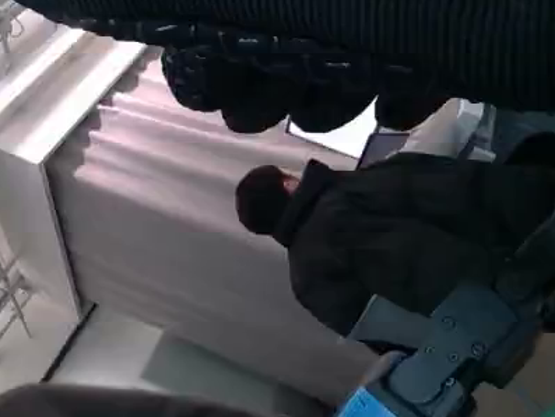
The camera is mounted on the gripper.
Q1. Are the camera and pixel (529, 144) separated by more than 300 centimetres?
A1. No

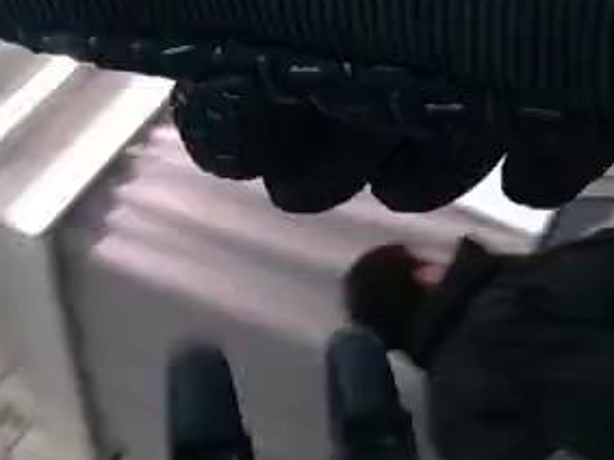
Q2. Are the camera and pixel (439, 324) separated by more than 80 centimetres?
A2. Yes

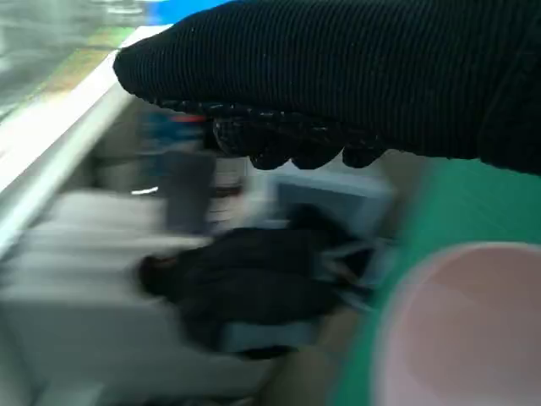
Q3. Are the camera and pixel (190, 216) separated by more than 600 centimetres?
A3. No

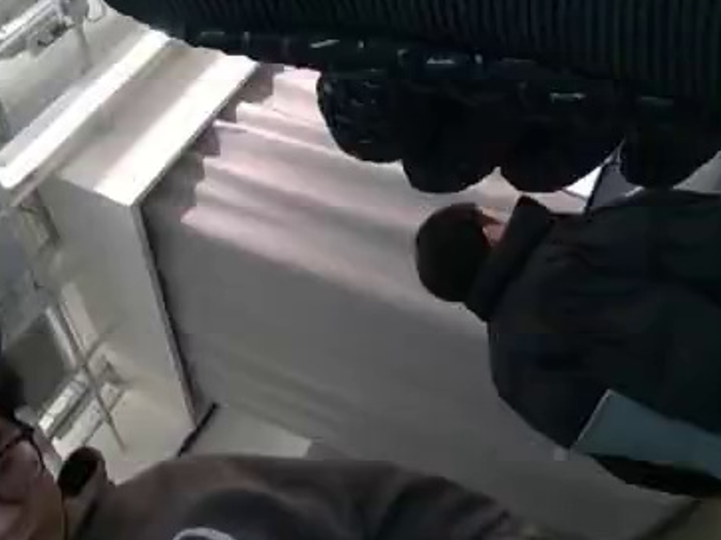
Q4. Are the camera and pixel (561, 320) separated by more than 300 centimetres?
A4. No

